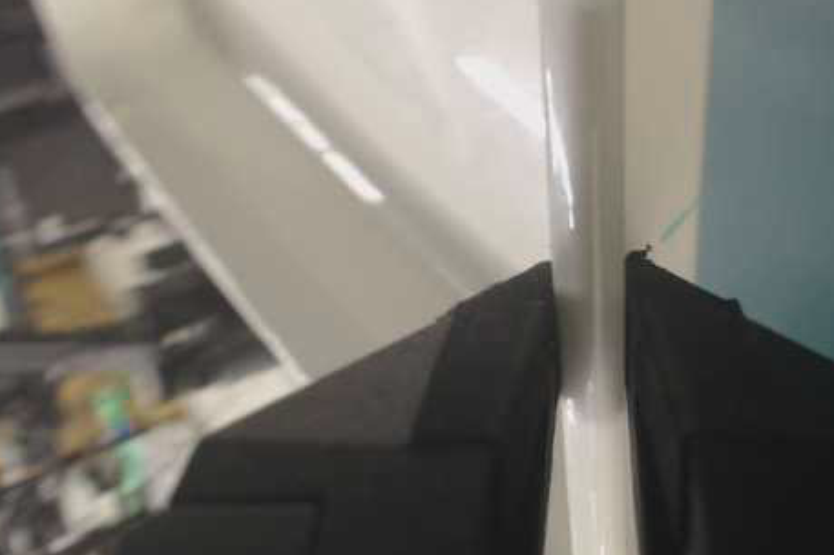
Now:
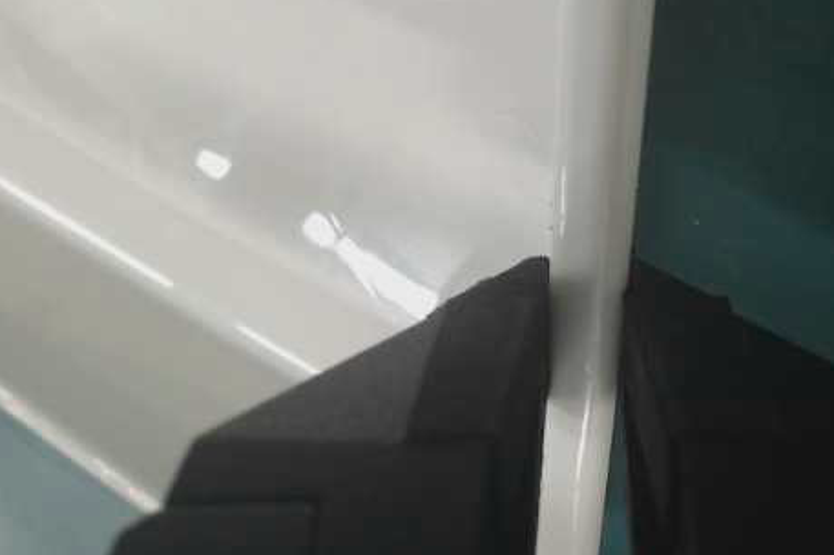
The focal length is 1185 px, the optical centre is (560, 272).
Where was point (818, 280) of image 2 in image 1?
out of view
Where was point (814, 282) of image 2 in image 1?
out of view
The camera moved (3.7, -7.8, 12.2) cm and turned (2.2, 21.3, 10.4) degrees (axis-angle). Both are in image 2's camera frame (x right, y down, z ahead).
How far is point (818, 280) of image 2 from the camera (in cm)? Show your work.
Match in image 1: out of view, so can't triangulate
Depth ≈ 17.2 cm
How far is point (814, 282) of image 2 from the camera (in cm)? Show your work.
Match in image 1: out of view, so can't triangulate
Depth ≈ 17.3 cm
